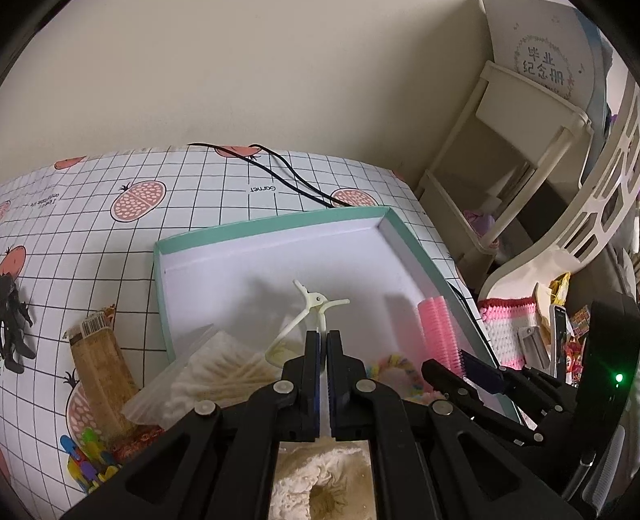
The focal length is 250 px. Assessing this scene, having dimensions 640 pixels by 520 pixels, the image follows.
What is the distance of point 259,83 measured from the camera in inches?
11.05

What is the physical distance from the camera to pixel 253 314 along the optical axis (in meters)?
0.173

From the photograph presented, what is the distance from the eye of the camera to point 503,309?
26.8 centimetres

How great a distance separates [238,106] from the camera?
0.300m

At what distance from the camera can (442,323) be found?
175 millimetres

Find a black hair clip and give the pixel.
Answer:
[12,320]

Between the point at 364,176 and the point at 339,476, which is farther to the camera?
the point at 364,176

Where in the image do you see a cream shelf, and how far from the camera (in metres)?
(503, 158), 0.429 metres

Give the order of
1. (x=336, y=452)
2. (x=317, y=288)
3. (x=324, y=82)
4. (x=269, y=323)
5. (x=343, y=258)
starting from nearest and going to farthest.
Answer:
(x=336, y=452) → (x=269, y=323) → (x=317, y=288) → (x=343, y=258) → (x=324, y=82)

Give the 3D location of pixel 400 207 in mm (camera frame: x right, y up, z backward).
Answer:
(113, 75, -333)

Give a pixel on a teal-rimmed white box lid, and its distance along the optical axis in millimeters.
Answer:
[272, 227], 205 millimeters

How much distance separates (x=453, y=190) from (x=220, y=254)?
1.641ft

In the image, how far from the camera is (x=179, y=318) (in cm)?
15.3

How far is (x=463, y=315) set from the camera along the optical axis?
20.0 centimetres

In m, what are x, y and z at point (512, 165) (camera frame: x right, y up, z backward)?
(0.474, 0.243, -0.449)

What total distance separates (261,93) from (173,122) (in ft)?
0.454

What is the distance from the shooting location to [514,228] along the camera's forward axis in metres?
0.512

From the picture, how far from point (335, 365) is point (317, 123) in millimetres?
366

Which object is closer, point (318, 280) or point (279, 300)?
point (279, 300)

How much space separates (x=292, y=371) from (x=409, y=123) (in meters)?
0.435

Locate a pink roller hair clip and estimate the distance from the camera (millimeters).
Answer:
[436, 332], 174 millimeters
